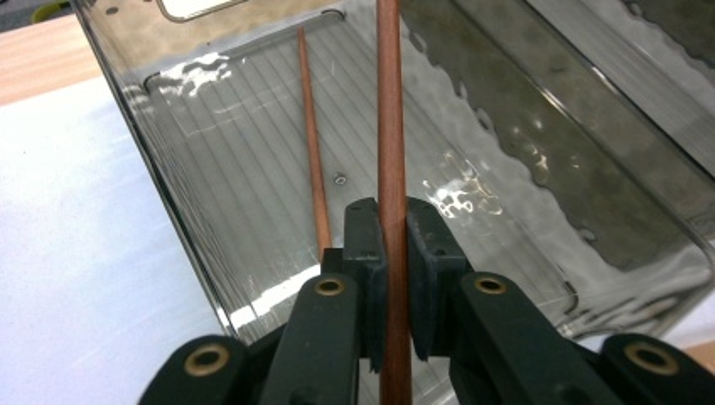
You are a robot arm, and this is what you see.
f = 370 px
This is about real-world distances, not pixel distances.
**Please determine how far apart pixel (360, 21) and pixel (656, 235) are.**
217 millimeters

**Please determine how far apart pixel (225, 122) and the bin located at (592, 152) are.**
196 millimeters

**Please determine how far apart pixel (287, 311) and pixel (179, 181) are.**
95 millimeters

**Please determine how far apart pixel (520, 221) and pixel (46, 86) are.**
308 millimeters

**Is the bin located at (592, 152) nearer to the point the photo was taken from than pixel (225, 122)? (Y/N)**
Y

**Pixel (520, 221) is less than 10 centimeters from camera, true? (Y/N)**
N

